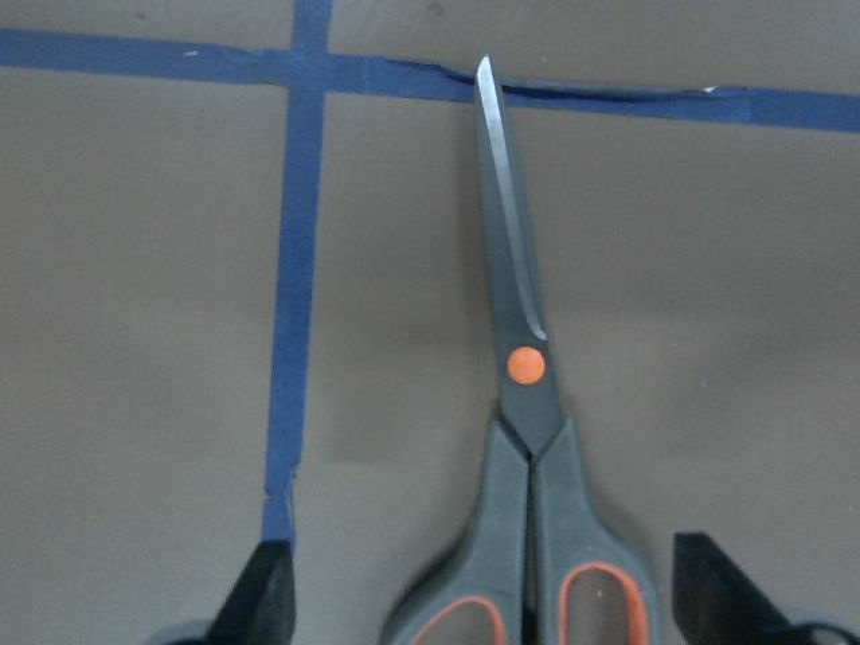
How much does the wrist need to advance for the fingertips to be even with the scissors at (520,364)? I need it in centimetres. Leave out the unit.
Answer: 1.2
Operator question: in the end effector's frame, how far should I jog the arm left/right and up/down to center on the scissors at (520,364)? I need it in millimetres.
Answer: right by 12; up by 46
